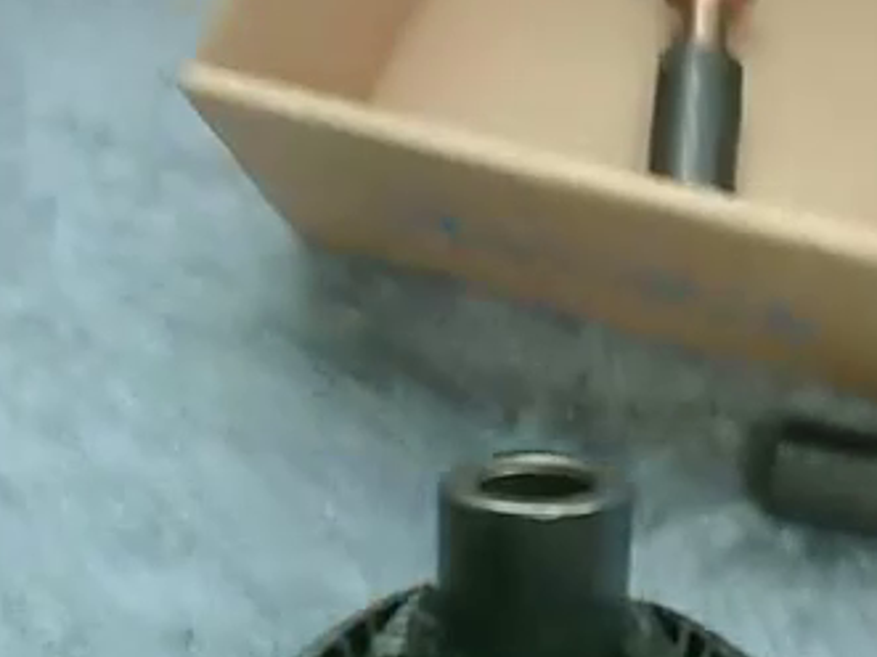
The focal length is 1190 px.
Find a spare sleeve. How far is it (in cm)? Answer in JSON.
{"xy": [870, 483], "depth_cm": 20.1}
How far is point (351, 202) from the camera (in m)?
0.229
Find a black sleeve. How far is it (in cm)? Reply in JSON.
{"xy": [533, 531], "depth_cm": 10.3}
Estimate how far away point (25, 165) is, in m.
0.283
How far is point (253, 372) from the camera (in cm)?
24.9
